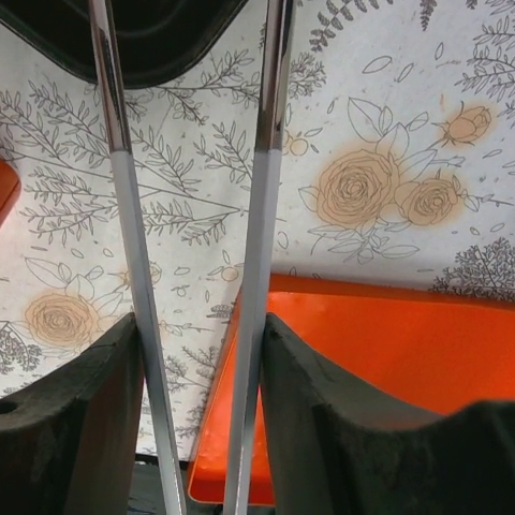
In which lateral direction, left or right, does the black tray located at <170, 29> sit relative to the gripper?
Left.

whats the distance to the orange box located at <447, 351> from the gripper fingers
0.22 metres.

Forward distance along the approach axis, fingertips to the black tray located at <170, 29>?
0.10 metres.

